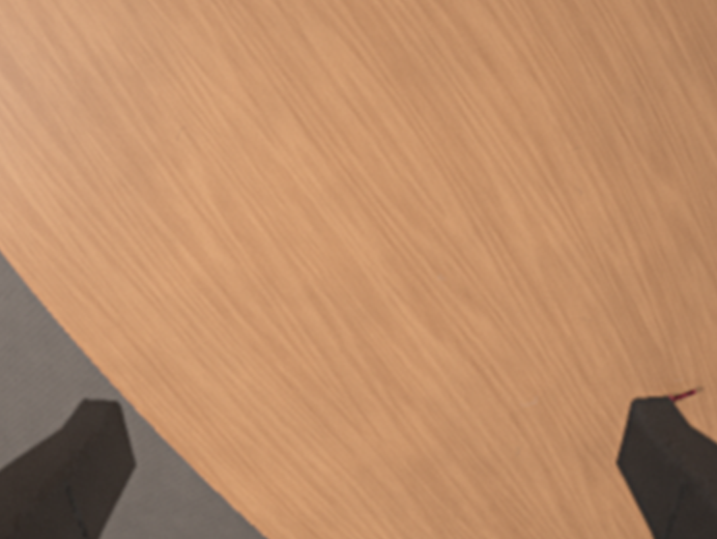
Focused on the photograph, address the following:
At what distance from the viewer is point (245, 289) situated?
25.0 centimetres

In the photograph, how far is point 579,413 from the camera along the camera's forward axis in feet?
0.87

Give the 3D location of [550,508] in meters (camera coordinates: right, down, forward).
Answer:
(0.104, 0.128, 0.289)

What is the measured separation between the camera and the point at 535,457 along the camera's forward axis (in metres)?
0.28

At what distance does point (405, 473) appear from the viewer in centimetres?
28.3

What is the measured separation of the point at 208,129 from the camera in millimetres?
226

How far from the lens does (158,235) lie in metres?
0.24

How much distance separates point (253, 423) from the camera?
10.85 inches

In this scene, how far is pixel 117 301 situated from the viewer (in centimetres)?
25.5

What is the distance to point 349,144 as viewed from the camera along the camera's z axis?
226 mm
